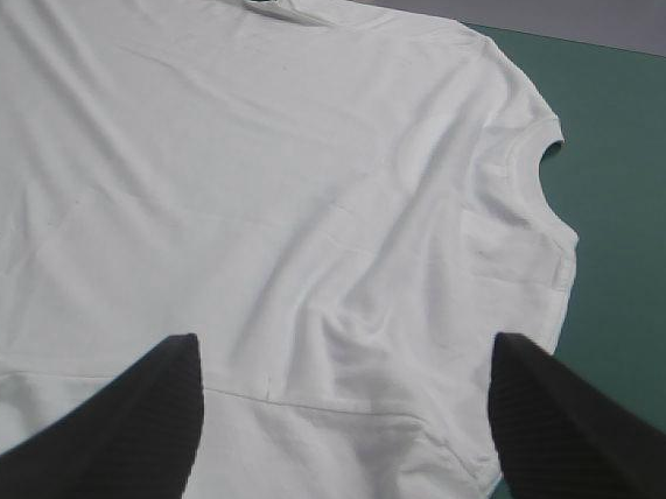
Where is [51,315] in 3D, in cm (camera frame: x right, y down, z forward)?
(-14.0, 3.3, 29.1)

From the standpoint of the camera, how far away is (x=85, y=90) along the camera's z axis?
0.451 m

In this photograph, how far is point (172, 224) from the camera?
1.137 ft

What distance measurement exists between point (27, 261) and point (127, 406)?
26.3 centimetres

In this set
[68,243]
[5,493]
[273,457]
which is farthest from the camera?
[68,243]

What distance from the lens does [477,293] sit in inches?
12.87

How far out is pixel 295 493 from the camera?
0.771 feet

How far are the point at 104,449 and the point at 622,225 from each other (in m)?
0.377

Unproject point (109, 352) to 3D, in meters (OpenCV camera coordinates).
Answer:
(-0.106, 0.049, 0.278)

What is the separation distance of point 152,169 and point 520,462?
1.088ft

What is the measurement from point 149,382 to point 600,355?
266 mm

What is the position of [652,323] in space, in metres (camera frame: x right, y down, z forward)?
(0.176, 0.041, 0.322)

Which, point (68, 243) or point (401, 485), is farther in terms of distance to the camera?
point (68, 243)

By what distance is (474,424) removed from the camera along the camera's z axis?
0.268 meters

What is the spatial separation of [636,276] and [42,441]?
1.137ft

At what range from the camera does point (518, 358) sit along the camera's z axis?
4.15 inches

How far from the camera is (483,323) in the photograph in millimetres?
312

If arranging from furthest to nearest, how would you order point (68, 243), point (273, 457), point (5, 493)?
1. point (68, 243)
2. point (273, 457)
3. point (5, 493)

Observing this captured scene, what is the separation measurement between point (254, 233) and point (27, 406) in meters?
0.147

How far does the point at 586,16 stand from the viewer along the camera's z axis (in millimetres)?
578

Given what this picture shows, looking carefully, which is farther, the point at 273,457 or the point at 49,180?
the point at 49,180

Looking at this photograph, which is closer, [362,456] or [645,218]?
[362,456]

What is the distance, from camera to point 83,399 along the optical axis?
260 millimetres
